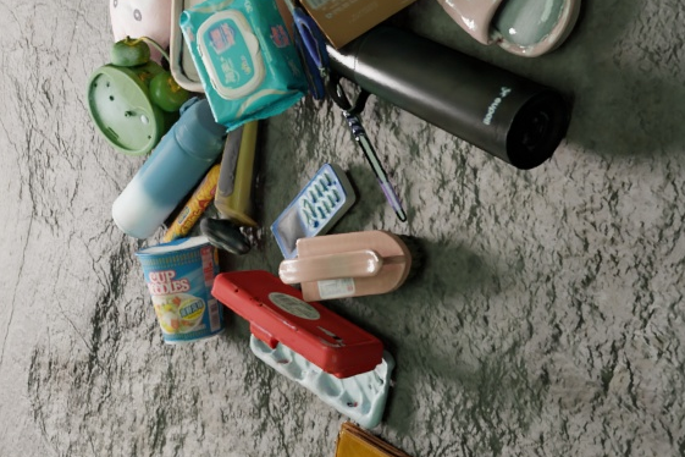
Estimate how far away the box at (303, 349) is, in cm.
111.4
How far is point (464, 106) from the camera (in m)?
0.930
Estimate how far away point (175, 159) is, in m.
1.276
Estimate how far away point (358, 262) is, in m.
1.024
